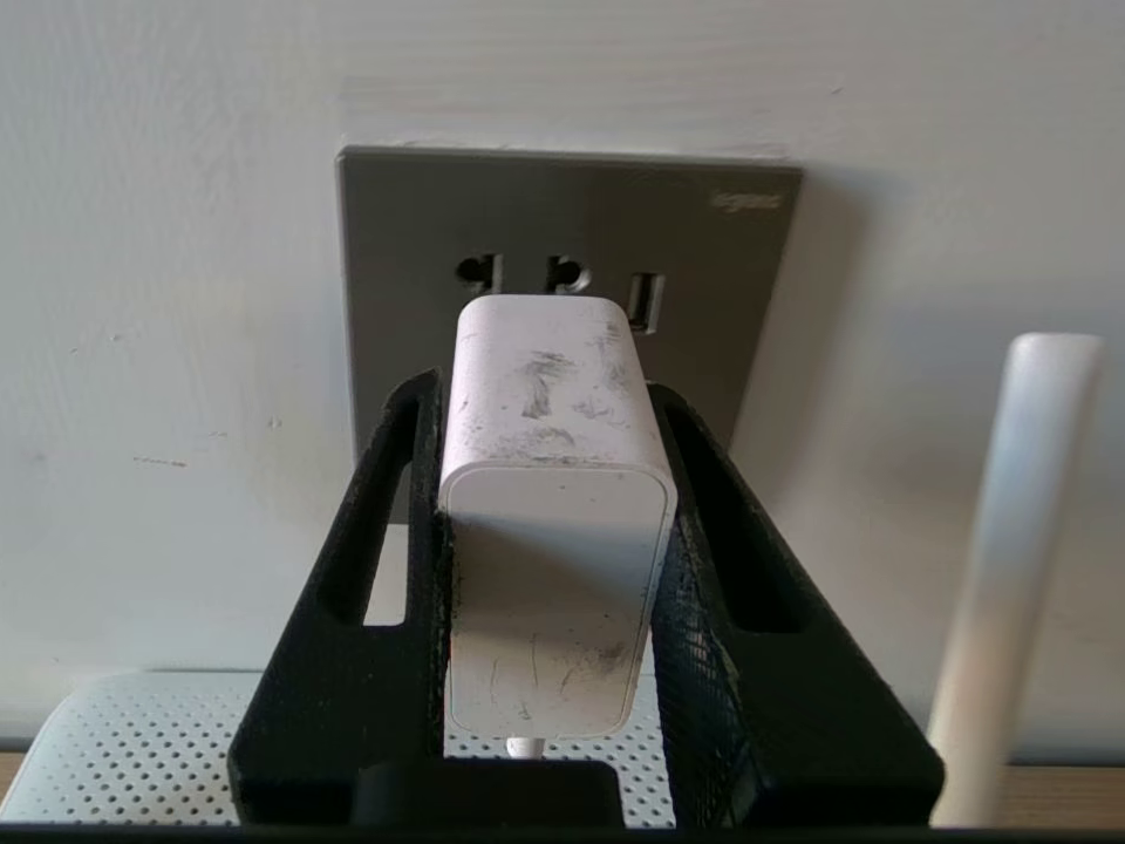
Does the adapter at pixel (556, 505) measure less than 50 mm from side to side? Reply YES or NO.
YES.
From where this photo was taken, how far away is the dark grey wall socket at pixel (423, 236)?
150 mm.
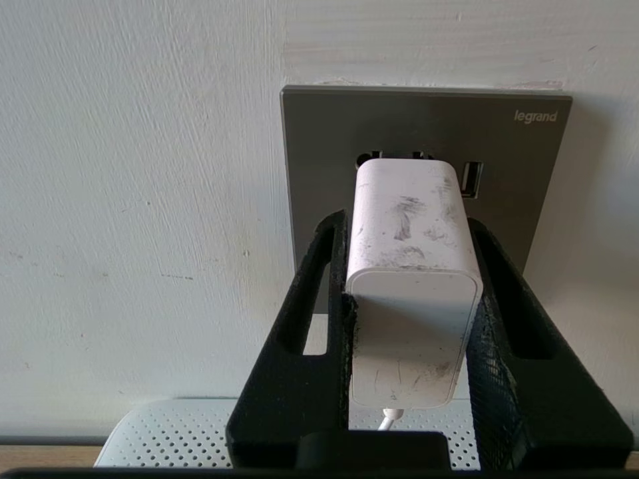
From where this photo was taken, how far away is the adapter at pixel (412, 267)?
94 mm.
